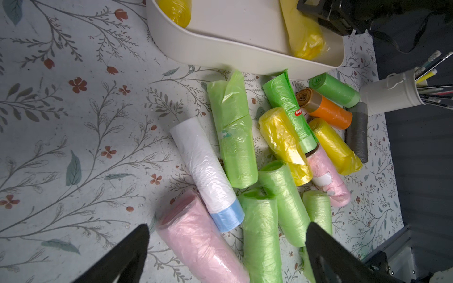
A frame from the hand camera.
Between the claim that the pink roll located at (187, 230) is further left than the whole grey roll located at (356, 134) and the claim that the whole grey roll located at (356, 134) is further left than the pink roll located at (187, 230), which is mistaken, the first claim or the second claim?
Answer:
The second claim
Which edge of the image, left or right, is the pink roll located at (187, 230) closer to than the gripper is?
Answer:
Left
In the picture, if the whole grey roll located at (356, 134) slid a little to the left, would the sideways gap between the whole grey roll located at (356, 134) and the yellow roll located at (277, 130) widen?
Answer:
No
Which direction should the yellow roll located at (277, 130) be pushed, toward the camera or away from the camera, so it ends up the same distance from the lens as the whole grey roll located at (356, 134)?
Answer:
Away from the camera
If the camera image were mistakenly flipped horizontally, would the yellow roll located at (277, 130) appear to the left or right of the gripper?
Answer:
Left
